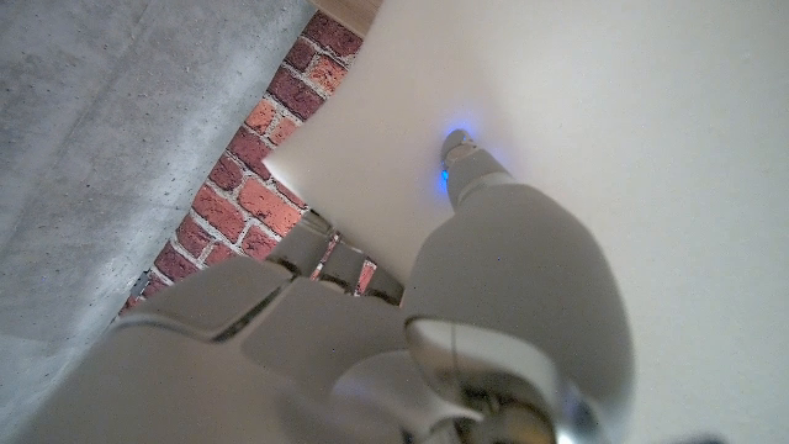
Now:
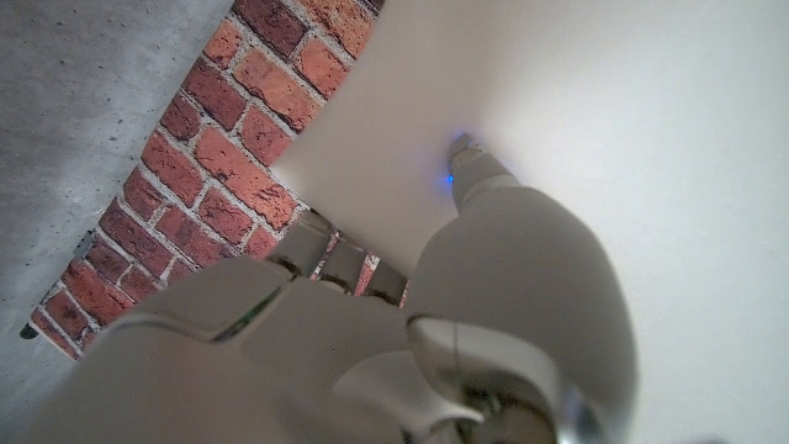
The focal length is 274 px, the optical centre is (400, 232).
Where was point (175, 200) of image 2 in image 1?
[221, 238]
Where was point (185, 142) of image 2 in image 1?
[230, 191]
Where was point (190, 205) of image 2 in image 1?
[234, 241]
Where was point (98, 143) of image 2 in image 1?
[156, 198]
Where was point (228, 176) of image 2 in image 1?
[266, 215]
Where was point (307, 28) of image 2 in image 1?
[325, 101]
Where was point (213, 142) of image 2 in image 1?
[254, 189]
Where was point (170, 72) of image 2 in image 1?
[212, 138]
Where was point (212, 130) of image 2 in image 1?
[252, 180]
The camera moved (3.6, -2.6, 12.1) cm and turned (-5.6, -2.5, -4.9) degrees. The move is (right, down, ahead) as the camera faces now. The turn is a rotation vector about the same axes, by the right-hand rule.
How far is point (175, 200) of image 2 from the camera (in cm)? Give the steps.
Same point in image 1: (221, 238)
Lens distortion: small
With the camera's turn undone = (221, 238) rotated by (5.6, 2.5, 4.9) degrees = (238, 197)
Shift in x = 238 - 175 = 63 px
Pixels from centre = 238 - 400 = -162 px
Depth = (focal length * move right - pixels from centre * move ahead) / shift = (274 * 3.6 - (-162) * 12.1) / 63 = (986.4 - (-1960.2)) / 63 = 2946.6 / 63 = 46.8 cm
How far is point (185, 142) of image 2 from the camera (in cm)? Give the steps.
Same point in image 1: (230, 191)
Lens distortion: small
With the camera's turn undone = (230, 191) rotated by (5.6, 2.5, 4.9) degrees = (248, 151)
Shift in x = 248 - 185 = 63 px
Pixels from centre = 248 - 400 = -152 px
Depth = (focal length * move right - pixels from centre * move ahead) / shift = (274 * 3.6 - (-152) * 12.1) / 63 = (986.4 - (-1839.2)) / 63 = 2825.6 / 63 = 44.9 cm
